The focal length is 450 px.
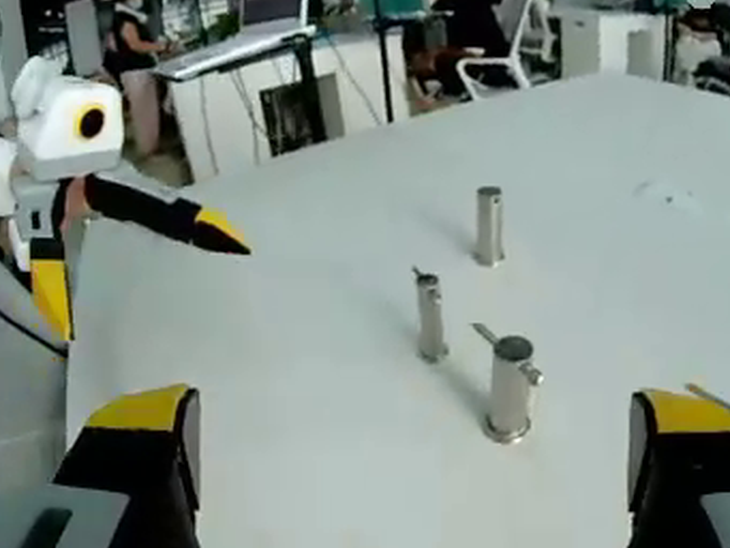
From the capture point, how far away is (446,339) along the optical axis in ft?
1.015

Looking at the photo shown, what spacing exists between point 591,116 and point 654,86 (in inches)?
13.31

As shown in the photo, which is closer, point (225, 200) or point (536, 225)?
point (536, 225)

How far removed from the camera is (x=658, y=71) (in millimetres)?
3047

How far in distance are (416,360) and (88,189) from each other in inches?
10.54

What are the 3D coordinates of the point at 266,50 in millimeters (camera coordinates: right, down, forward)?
(-168, -362, 667)

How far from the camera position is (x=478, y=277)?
1.186ft

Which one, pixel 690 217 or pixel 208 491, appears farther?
pixel 690 217

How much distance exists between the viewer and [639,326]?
27.8cm

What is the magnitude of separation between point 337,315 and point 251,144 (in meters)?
1.939

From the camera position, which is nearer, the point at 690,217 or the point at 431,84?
the point at 690,217

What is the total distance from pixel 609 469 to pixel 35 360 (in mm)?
420

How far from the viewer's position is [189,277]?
1.379ft

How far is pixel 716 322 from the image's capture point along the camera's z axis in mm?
257

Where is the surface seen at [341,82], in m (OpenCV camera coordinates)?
(-0.126, -0.954, 2.122)

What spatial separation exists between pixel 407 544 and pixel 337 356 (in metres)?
0.146

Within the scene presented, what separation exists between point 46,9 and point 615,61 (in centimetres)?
585.4

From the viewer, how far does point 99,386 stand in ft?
0.988

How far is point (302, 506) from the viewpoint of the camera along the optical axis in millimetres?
217

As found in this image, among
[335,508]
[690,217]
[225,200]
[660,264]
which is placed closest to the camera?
[335,508]

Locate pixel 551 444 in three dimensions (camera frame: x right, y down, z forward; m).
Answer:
(0.099, 0.098, 0.223)

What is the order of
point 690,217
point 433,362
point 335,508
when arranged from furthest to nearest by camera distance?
point 690,217
point 433,362
point 335,508

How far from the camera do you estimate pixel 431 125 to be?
2.347ft
